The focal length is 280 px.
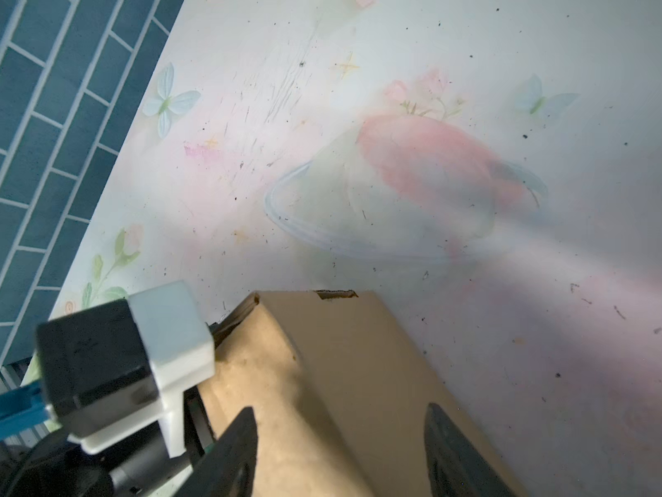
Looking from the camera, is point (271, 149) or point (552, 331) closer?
point (552, 331)

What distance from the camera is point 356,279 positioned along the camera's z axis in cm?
27.7

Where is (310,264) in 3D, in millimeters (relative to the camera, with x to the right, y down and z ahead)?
(-21, 17, 299)

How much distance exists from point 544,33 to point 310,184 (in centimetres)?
25.0

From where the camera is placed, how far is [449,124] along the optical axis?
10.67 inches

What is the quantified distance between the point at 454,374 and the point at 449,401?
24mm

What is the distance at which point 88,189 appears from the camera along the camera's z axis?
0.50m

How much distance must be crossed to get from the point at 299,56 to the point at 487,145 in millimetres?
246

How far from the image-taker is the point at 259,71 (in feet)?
1.24

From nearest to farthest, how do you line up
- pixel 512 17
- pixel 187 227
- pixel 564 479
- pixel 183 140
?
pixel 564 479 → pixel 512 17 → pixel 187 227 → pixel 183 140

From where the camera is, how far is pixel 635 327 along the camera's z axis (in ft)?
0.64

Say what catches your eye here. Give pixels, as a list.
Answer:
- cardboard wall [341,365]

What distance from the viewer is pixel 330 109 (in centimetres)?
32.6

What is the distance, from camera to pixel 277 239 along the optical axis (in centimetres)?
32.0

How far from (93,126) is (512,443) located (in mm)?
680

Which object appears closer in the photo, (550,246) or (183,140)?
(550,246)

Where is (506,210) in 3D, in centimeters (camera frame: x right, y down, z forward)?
(15.1, -3.0, 23.9)

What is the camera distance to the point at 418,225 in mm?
264
